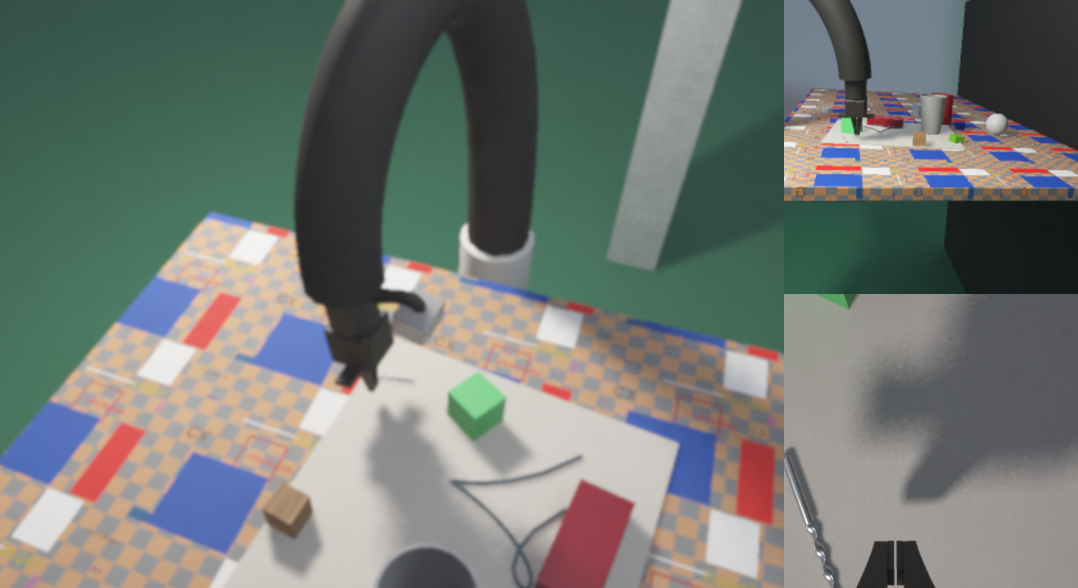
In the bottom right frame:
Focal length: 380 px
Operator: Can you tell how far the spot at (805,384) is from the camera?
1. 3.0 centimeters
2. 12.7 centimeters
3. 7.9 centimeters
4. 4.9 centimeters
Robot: 2. 12.7 centimeters
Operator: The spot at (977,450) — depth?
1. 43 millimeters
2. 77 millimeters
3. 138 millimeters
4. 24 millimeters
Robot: 3. 138 millimeters
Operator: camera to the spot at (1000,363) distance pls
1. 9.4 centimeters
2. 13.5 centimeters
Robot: 2. 13.5 centimeters
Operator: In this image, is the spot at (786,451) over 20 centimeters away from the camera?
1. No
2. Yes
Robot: 1. No
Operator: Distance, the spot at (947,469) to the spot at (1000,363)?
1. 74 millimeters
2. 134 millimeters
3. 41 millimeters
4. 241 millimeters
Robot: 3. 41 millimeters
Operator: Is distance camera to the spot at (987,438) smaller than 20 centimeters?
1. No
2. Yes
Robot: 2. Yes
